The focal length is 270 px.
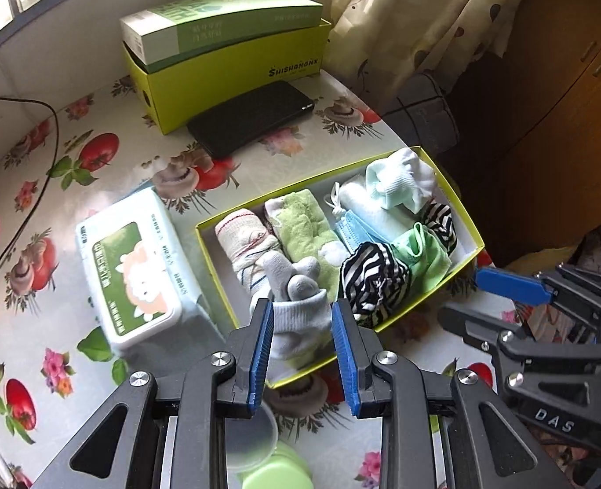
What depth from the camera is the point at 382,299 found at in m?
0.218

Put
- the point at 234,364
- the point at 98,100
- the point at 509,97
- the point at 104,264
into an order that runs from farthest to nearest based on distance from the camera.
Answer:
the point at 509,97
the point at 98,100
the point at 104,264
the point at 234,364

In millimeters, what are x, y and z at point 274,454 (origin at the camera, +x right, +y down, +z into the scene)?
(-19, 158, 159)

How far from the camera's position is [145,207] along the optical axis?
0.197 m

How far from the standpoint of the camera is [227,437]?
0.495 feet

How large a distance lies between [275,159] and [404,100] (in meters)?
0.488

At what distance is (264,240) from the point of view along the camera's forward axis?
0.221 metres

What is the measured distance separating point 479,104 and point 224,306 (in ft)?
3.148

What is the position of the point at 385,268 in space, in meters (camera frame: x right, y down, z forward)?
(0.069, 0.020, 0.212)

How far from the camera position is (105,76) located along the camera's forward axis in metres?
0.293

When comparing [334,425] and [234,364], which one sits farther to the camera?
[334,425]

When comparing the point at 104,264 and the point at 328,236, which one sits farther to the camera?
the point at 328,236

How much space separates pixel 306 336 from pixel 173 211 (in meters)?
0.187

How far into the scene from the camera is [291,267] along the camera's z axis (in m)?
0.192

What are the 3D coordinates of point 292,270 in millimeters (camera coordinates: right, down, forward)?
(-6, 18, 192)

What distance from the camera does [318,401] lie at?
0.221m

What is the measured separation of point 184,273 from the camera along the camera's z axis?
0.187 m

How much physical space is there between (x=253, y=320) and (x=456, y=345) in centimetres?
26.6

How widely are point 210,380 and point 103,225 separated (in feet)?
0.617

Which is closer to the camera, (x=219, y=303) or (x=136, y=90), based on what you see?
(x=219, y=303)

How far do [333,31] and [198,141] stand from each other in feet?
0.963

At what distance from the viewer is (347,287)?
0.722 ft

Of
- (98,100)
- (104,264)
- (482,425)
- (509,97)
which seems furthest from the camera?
(509,97)
